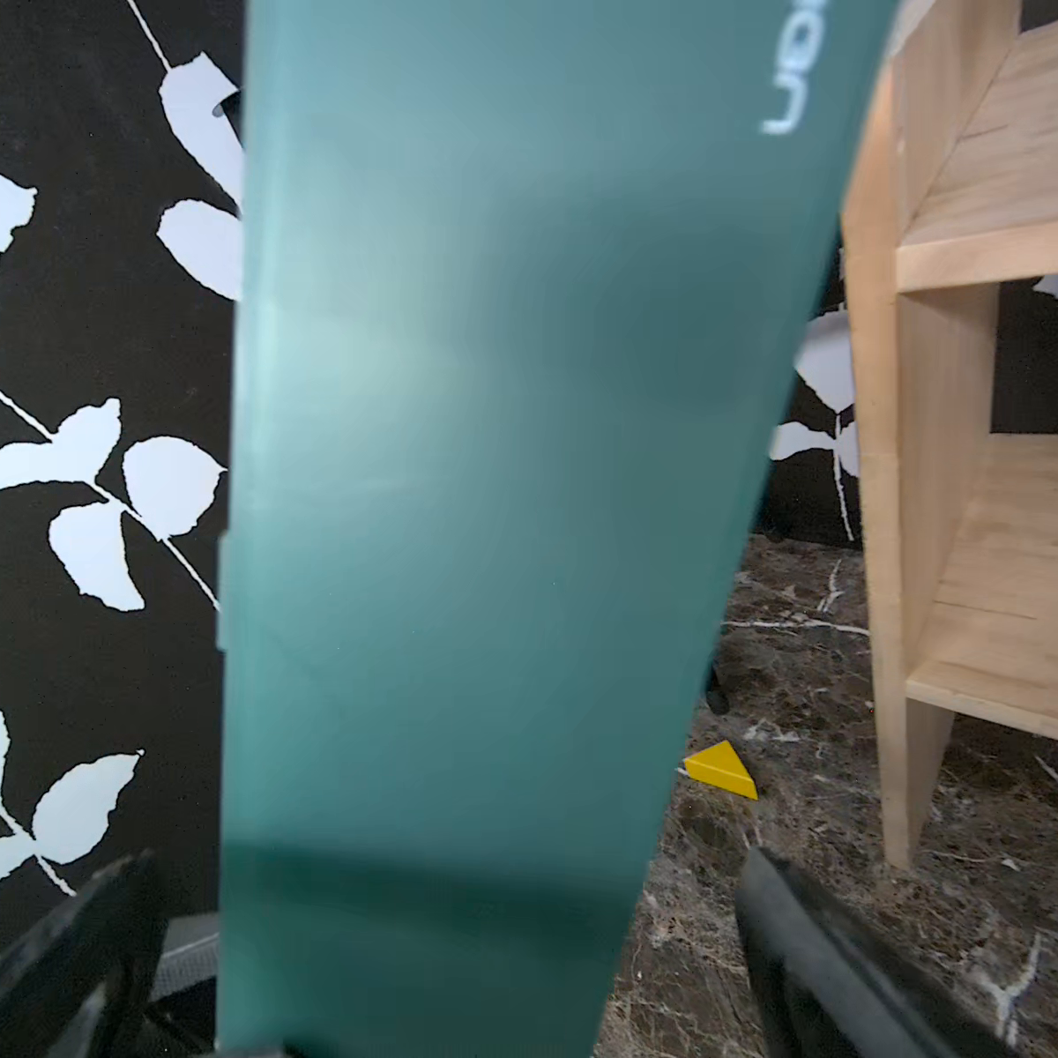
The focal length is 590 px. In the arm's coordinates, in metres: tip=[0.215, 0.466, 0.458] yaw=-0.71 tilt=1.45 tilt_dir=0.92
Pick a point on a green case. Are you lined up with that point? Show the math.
Green case: at (543, 226)
Where the gripper would land if lowered straight down: (447, 883)
Gap right in the image ≈ 0.047 m
Gap up in the image ≈ 0.021 m
Image right, in the arm's axes = (cos(yaw), sin(yaw)) = (cos(-0.71), sin(-0.71)) = (0.758, -0.652)
Image up, in the arm's axes = (-sin(yaw), cos(yaw)) = (0.652, 0.758)
Move = gap right × image right + gap up × image up = 0.047 × (0.758, -0.652) + 0.021 × (0.652, 0.758) = (0.049, -0.015) m
New position = tip + move = (0.215, 0.466) + (0.049, -0.015) = (0.264, 0.451) m
Length of the move = √(0.049² + (-0.015)²) = 0.051 m
Lined up (within 0.02 m)? 0.051 ≥ 0.02, so no
